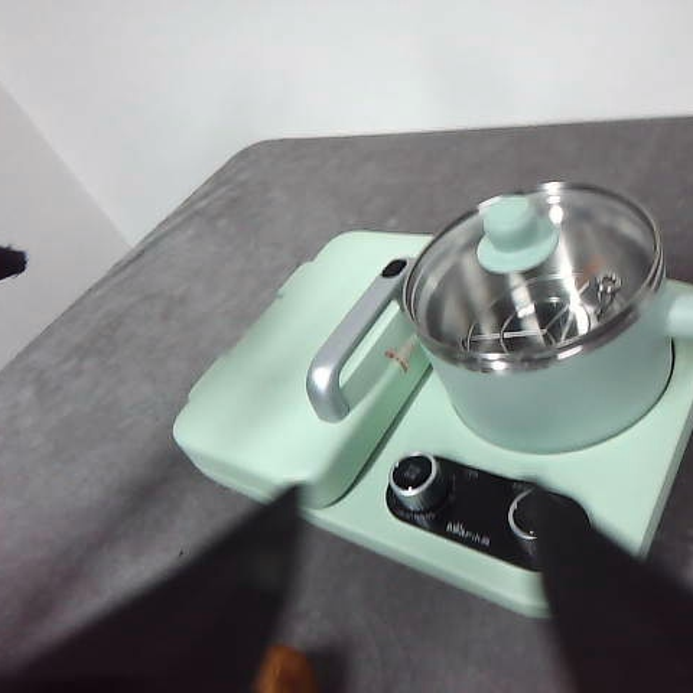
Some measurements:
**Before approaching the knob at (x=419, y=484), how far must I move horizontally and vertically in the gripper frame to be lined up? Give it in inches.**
It's 0.2 in to the right and 6.1 in down in the gripper's frame.

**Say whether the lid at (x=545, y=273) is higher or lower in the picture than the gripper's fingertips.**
The lid at (x=545, y=273) is higher in the picture.

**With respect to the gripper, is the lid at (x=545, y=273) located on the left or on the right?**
Hmm, right.

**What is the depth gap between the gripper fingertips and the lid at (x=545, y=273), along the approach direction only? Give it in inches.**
10.5 in.

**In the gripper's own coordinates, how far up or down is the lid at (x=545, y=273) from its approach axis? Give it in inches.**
In the end effector's frame, the vertical correction needed to align with the lid at (x=545, y=273) is 1.1 in down.

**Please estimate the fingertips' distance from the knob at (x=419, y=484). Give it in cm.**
The gap is 28.7 cm.

